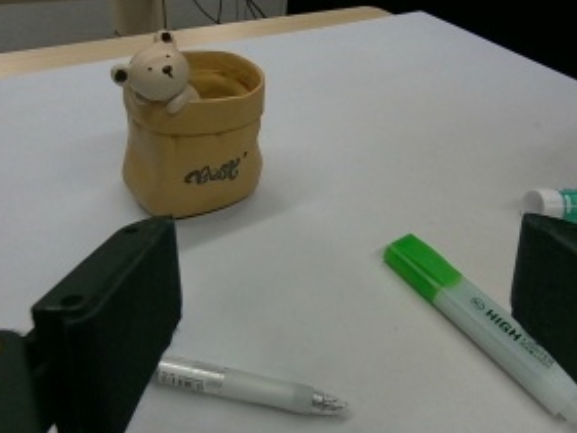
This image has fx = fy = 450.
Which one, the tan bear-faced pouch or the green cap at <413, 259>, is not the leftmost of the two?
The green cap

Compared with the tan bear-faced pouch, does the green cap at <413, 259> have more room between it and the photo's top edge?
Yes

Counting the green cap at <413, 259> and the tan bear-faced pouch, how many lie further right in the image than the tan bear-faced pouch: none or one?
One

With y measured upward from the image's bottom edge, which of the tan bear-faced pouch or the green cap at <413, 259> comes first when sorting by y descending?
The tan bear-faced pouch

